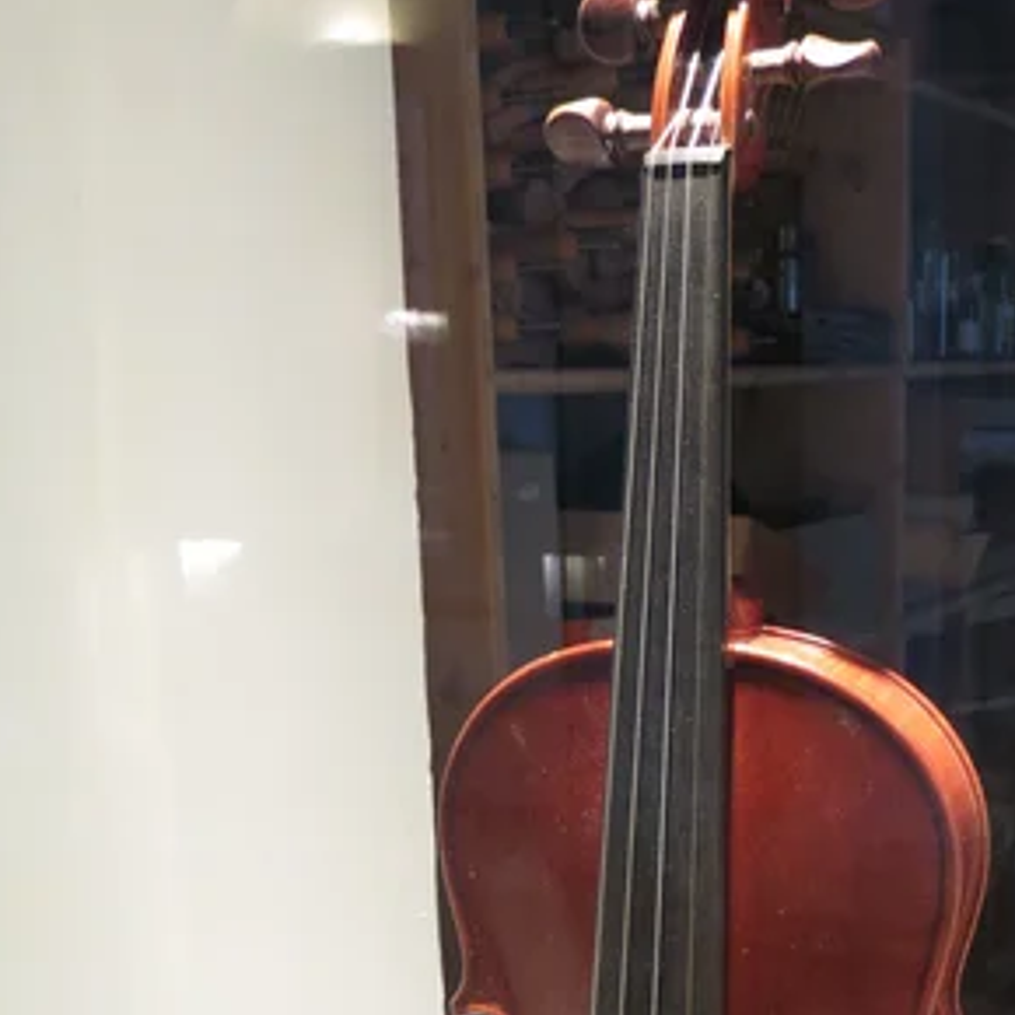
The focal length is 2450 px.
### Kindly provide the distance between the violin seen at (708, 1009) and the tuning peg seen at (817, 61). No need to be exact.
263 mm

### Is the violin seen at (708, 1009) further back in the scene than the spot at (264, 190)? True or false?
False

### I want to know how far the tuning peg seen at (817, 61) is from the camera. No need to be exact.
670 mm

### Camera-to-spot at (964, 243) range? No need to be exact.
968 mm

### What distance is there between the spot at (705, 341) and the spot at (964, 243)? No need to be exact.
331 mm

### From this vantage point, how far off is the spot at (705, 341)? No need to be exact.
669 mm

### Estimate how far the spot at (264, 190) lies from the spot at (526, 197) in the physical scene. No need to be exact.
134 mm

